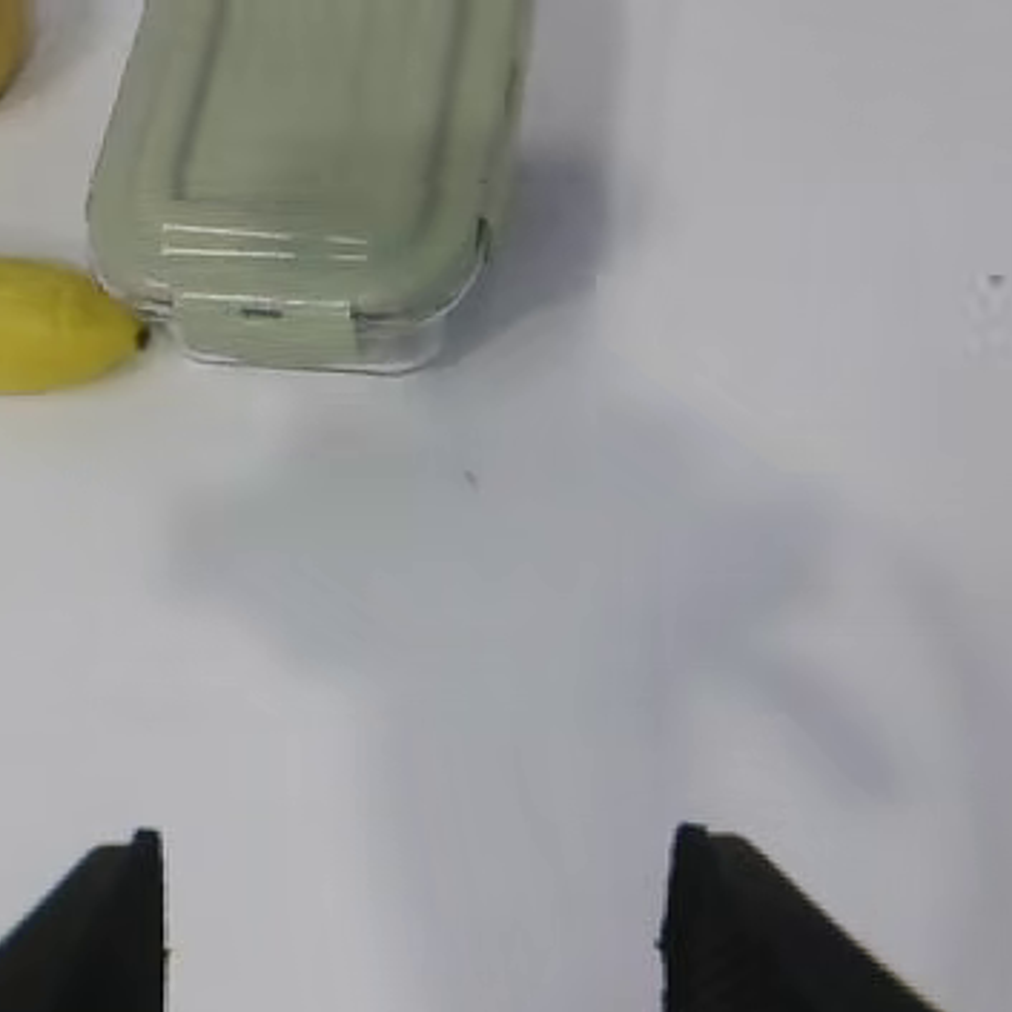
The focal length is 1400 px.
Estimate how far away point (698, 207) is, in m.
0.402
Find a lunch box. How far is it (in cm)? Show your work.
Location: (316, 161)
Endpoints: (94, 169), (504, 190)
Size in pixels = √((504 − 94)² + (190 − 169)²) = 411 px
Physical size ≈ 10.4 cm
Distance = focal length × physical size ÷ size in pixels = 1400 × 10.4 ÷ 411 = 35.4 cm
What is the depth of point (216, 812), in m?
0.346
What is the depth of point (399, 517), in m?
0.373
